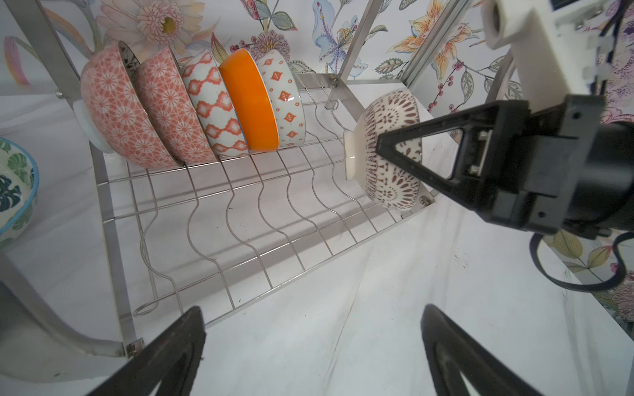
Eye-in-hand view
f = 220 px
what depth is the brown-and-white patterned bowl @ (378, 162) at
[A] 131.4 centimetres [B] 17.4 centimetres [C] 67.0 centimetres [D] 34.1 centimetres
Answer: B
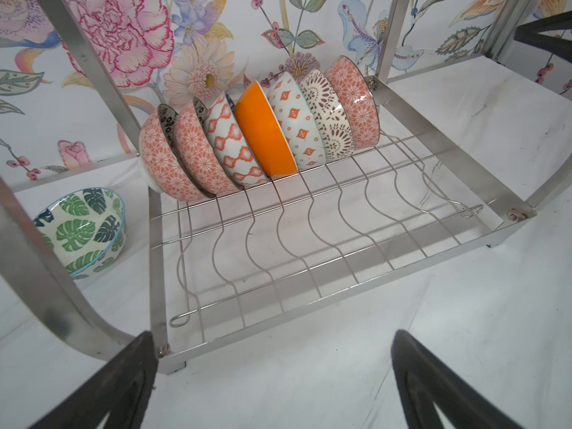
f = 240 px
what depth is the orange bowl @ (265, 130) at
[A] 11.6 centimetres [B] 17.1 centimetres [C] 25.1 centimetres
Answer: C
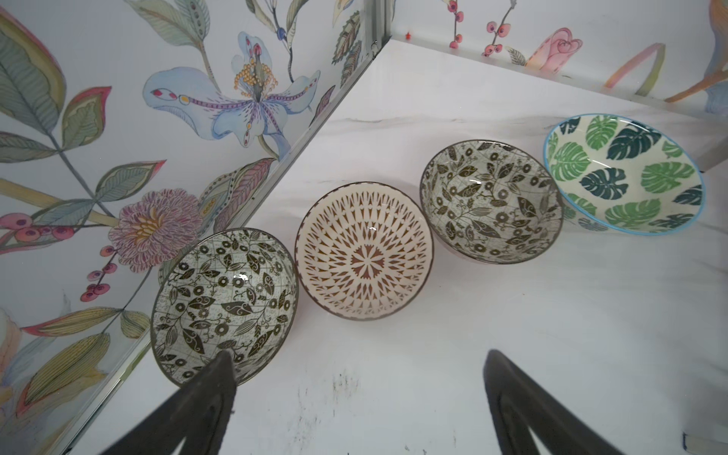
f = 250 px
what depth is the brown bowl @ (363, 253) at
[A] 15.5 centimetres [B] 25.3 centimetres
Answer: B
